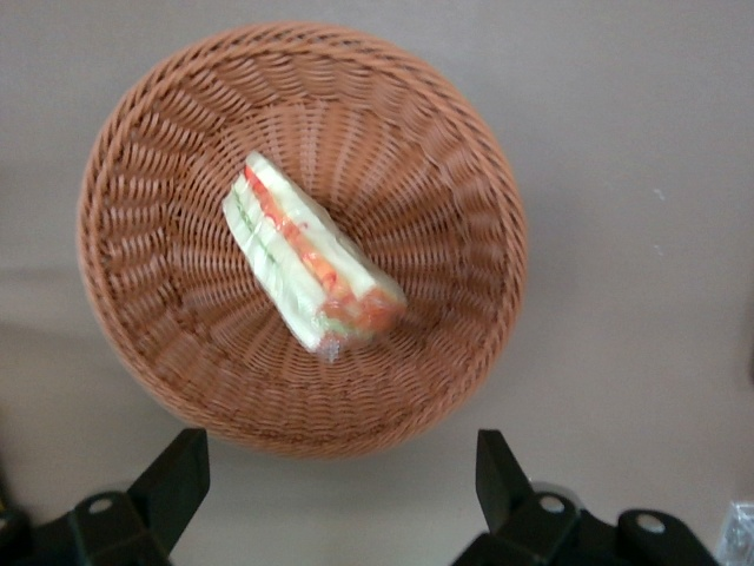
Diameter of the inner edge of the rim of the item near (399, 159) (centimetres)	27.2
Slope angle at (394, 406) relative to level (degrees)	64
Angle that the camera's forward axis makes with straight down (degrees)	19
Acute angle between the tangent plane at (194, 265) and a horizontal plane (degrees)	4
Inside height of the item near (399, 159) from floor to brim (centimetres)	4.4
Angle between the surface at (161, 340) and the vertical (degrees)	26
